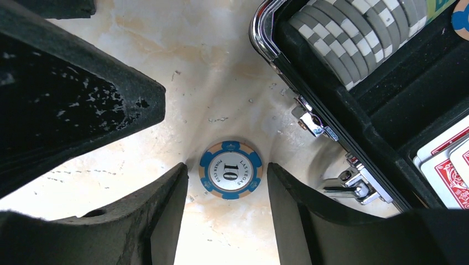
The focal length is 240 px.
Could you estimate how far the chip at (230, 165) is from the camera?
About 5.9 inches.
